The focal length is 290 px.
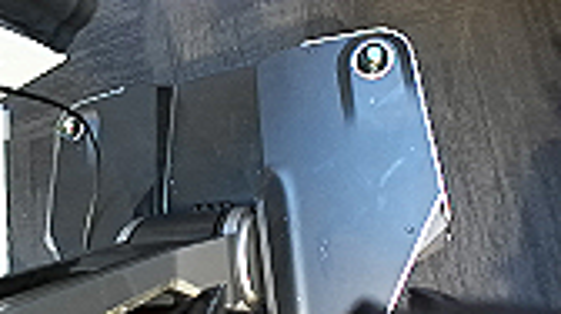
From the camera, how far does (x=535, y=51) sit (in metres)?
0.62

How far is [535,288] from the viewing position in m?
0.59

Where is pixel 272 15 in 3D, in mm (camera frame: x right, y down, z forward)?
(-1, -382, 768)

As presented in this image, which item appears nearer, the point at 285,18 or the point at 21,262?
the point at 285,18

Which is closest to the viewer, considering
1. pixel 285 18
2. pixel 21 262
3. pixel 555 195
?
pixel 555 195

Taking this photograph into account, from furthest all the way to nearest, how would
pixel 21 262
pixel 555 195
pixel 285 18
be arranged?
pixel 21 262 > pixel 285 18 > pixel 555 195

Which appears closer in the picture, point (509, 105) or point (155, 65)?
point (509, 105)

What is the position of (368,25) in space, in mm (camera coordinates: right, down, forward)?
(234, -326, 704)

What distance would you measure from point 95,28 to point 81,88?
0.19 meters

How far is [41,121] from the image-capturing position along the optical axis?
947 mm

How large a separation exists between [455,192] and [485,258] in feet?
0.49

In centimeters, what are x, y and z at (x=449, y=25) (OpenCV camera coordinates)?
(40.3, -30.7, 66.1)

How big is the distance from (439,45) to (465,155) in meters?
0.26

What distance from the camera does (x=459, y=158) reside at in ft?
2.11

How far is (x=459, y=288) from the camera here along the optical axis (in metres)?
0.62

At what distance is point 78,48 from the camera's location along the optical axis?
3.034 ft

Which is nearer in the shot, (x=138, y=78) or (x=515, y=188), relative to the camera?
(x=515, y=188)

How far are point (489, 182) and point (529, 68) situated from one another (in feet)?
0.84

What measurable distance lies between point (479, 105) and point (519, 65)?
4.49 inches

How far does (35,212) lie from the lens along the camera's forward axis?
36.74 inches

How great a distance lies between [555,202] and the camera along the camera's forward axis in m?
0.60

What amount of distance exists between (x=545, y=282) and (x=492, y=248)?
11.2 centimetres

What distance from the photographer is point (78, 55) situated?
3.034ft
